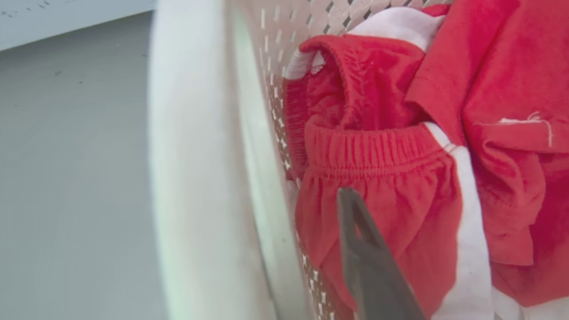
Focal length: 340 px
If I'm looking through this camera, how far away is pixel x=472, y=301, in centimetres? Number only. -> 13.4
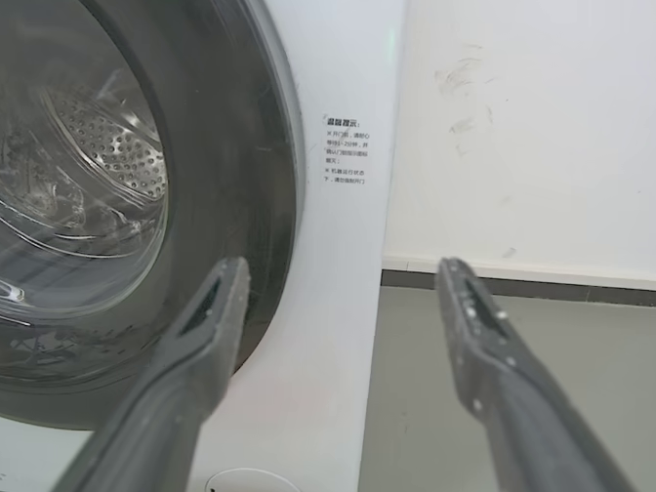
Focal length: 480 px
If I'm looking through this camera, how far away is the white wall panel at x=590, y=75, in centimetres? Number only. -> 84.0
